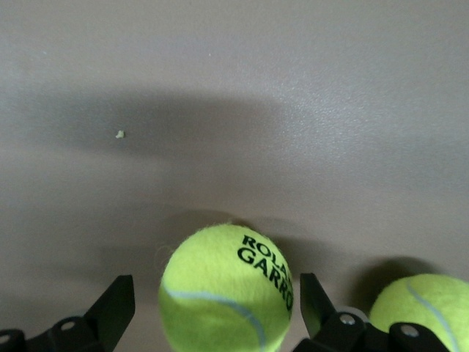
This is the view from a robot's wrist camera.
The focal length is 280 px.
Prompt: Compute the distance between the fingertips and the fuzzy yellow-green tennis ball located at (225, 297). Answer in inches. Use a full sentence.
Response: From the end effector fingertips to the fuzzy yellow-green tennis ball located at (225, 297) it is 2.0 inches.

